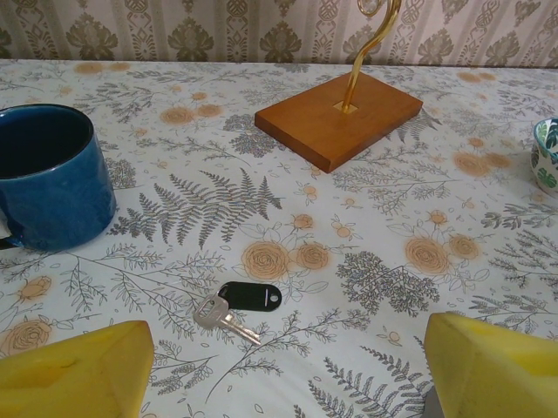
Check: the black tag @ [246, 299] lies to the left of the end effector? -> yes
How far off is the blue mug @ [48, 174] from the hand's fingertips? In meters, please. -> 0.206 meters
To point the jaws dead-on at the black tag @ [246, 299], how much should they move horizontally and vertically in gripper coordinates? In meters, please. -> left 0.030 meters; down 0.103 meters
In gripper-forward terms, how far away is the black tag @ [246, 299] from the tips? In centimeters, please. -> 13.4 centimeters
